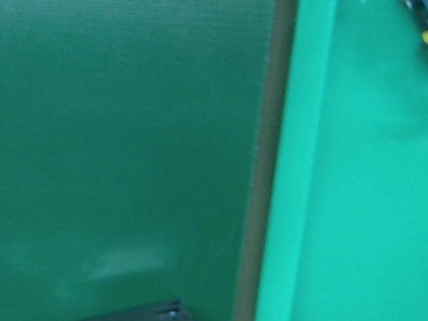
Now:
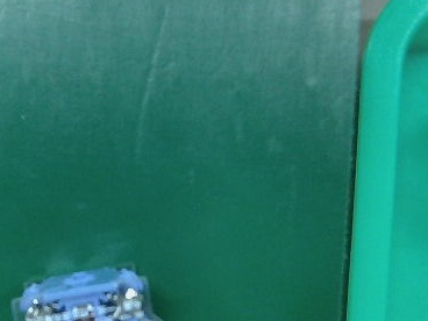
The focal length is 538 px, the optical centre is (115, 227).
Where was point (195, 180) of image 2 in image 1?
out of view
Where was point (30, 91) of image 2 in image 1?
out of view
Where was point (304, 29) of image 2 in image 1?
out of view
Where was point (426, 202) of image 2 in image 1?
[374, 27]
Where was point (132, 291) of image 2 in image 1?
moved
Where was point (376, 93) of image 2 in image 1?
out of view
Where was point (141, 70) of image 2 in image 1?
out of view
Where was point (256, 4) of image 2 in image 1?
out of view
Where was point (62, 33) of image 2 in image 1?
out of view
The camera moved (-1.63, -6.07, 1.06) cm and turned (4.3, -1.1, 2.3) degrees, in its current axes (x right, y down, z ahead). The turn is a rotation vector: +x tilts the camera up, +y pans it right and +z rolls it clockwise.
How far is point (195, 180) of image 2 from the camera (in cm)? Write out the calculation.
In image 1: out of view, so can't triangulate
Estimated depth ≈ 14.4 cm
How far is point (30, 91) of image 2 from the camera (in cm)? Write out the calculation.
In image 1: out of view, so can't triangulate
Estimated depth ≈ 14.1 cm
